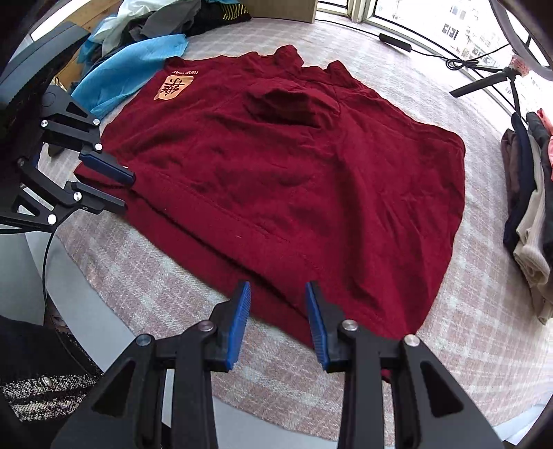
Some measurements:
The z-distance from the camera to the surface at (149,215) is 159 mm.
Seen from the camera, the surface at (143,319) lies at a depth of 138 mm.
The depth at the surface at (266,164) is 164 mm.
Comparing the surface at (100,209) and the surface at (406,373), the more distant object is the surface at (100,209).
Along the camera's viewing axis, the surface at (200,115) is 181 mm out.
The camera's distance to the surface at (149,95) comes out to 201 mm.
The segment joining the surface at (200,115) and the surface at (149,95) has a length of 112 mm.
